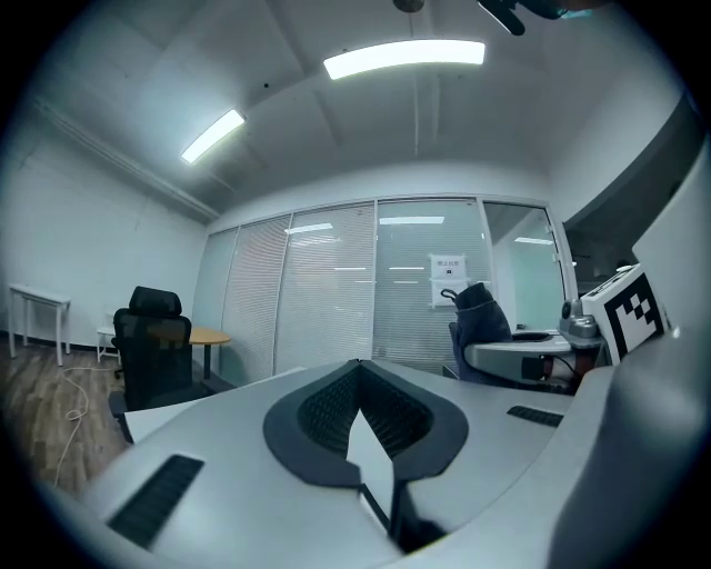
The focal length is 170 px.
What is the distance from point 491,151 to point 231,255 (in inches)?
166.36

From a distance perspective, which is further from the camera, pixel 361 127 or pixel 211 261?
pixel 211 261

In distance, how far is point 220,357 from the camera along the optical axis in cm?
201.6

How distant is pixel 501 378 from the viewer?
11.0cm

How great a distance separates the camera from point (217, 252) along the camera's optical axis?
2.49 metres

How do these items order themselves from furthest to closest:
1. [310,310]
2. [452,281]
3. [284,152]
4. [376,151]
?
[284,152] > [376,151] > [310,310] > [452,281]

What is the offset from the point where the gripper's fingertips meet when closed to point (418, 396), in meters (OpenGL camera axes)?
(0.017, 0.006, 0.051)

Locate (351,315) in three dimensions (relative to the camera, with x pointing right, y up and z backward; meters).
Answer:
(-0.068, -0.341, -1.666)

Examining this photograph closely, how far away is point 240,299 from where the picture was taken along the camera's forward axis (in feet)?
6.86

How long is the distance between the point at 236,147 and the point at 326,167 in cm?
172.2

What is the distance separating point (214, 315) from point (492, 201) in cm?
418.9

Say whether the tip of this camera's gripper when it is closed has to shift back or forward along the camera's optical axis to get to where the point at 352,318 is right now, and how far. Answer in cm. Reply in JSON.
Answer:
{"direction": "forward", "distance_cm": 154.8}

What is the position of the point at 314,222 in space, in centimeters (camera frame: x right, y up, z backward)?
(-54.9, 74.0, -203.1)

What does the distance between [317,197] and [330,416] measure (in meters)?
2.45

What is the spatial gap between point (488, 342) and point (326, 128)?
3.14m

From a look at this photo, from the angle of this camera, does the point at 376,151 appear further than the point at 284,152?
No

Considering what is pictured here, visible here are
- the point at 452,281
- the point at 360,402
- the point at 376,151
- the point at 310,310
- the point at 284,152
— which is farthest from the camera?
the point at 284,152

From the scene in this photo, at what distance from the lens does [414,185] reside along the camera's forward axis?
1807 mm

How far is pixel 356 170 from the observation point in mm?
2072

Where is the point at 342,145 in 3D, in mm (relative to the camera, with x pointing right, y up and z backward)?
(-251, 2189, -2266)

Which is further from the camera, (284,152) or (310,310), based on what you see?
(284,152)

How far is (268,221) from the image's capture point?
2.25 m

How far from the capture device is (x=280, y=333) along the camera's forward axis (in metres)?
1.82

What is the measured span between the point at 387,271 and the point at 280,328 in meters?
1.37

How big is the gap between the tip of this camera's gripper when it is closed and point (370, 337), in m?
1.55

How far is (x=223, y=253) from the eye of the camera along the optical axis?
241.4 cm

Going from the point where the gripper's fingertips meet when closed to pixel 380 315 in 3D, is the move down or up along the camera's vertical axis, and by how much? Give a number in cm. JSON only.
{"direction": "down", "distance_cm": 27.5}
